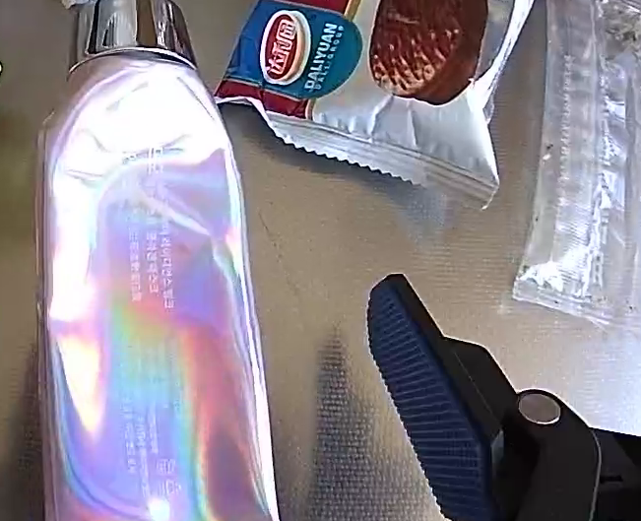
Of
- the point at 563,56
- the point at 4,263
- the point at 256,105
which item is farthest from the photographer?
the point at 563,56

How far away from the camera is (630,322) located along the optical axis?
0.539ft

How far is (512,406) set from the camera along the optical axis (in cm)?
8.5

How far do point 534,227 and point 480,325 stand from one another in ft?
0.111

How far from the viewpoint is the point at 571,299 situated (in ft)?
0.535

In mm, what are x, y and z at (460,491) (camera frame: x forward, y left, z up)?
(81, -21, -33)

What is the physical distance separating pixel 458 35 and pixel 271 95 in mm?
53

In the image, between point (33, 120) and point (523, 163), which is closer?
point (33, 120)

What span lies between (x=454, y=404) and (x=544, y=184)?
0.107m

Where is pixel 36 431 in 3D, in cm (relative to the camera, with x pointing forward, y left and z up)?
(12.8, 6.3, -4.3)

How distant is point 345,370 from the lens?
0.481ft

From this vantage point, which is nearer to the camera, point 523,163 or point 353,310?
point 353,310

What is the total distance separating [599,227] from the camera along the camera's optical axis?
0.563 ft

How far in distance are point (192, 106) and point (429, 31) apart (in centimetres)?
6.5

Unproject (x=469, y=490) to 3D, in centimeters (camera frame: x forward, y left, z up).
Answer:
(7.9, -2.2, -3.2)

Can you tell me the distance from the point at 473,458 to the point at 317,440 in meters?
0.066

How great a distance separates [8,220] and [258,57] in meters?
0.082

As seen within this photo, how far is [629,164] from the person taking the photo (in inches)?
7.14

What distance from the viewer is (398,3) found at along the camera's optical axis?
0.501ft

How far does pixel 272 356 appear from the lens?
144 mm

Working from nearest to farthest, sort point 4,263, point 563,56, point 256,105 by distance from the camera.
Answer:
point 4,263 → point 256,105 → point 563,56

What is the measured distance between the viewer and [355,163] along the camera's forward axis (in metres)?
0.164

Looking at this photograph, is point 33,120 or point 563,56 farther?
point 563,56
